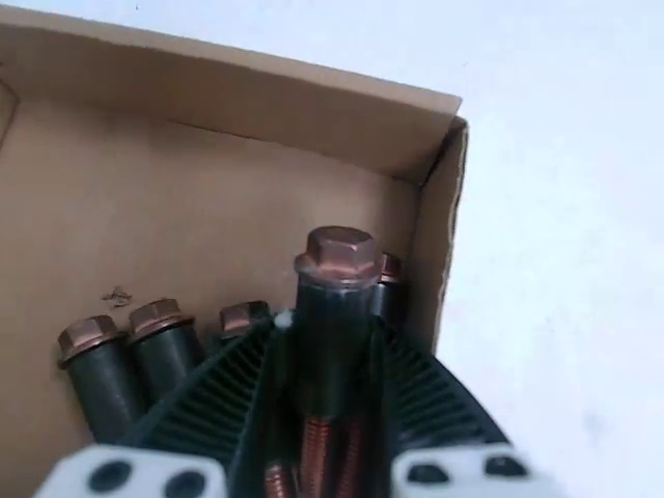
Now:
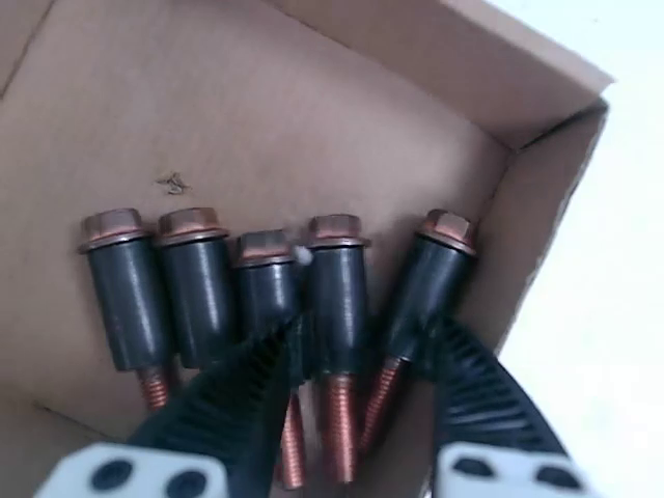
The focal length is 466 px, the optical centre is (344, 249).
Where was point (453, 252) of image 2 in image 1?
moved
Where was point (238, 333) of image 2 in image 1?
hidden
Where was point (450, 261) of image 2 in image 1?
moved
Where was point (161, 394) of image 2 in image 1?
hidden
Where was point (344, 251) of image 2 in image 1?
moved
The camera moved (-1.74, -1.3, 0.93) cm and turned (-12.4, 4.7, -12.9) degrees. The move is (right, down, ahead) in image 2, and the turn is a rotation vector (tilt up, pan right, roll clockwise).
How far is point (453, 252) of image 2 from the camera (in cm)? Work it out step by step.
Same point in image 1: it moved, so can't triangulate
Depth by eye ≈ 13.5 cm
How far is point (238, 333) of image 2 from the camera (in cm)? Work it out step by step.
Same point in image 1: hidden, so can't triangulate
Depth by eye ≈ 13.6 cm
